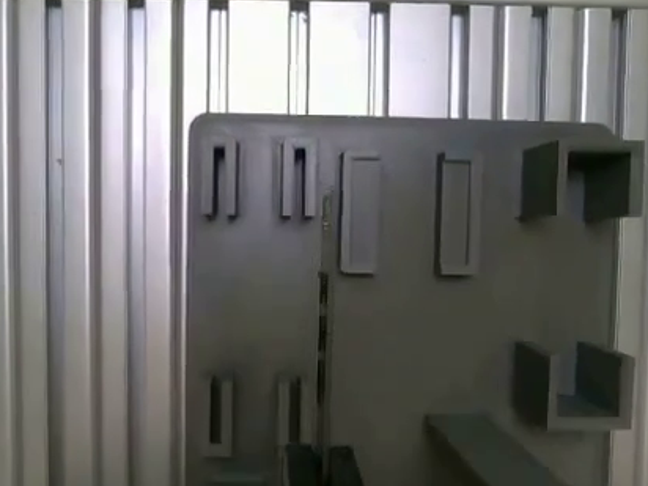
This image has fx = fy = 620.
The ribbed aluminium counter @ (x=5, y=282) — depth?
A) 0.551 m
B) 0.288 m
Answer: B) 0.288 m
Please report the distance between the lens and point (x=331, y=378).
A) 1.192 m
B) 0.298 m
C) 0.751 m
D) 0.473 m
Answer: B) 0.298 m
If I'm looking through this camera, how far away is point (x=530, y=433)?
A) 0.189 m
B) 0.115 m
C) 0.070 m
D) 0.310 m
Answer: D) 0.310 m
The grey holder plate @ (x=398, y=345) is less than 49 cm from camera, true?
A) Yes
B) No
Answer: A) Yes
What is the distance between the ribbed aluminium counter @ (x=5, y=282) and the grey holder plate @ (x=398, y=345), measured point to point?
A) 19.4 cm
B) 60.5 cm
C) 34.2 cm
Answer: A) 19.4 cm
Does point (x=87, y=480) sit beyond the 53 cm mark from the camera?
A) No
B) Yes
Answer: A) No
